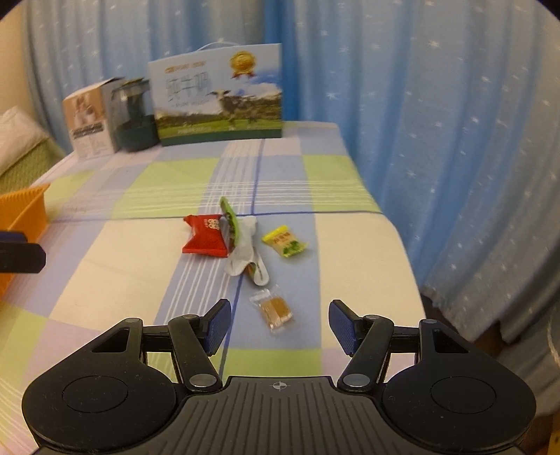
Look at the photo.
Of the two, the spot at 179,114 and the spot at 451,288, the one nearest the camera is the spot at 179,114.
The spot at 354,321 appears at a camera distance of 0.096m.
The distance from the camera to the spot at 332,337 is 0.199m.
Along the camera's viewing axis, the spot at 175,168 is 0.427m out.
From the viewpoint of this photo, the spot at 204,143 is 0.506m away.
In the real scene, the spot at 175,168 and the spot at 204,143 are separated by 0.112m, point to point.
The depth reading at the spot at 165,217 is 0.323m.
